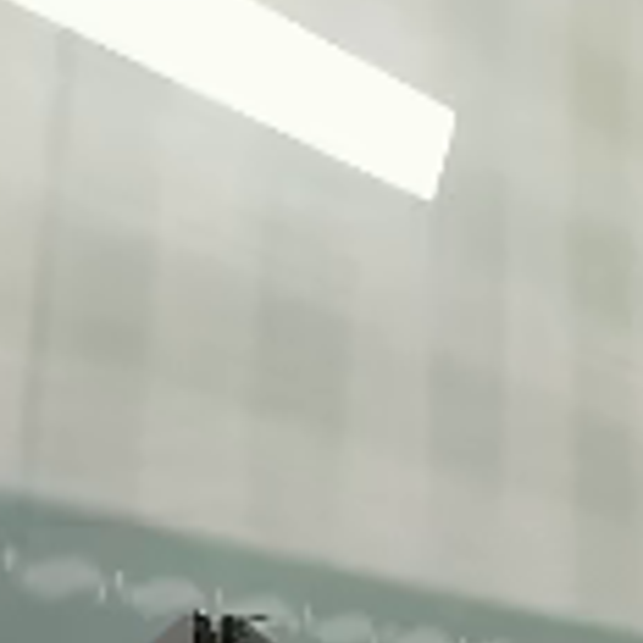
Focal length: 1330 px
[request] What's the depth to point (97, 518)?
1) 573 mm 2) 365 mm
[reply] 2
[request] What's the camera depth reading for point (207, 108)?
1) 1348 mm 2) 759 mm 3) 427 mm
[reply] 3
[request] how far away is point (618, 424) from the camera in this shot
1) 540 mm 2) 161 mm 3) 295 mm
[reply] 1
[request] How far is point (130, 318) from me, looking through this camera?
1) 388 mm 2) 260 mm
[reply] 1
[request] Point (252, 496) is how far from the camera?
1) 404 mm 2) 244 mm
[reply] 1
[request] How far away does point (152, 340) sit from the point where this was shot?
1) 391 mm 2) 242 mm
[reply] 1
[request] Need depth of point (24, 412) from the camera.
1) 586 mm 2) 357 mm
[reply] 2
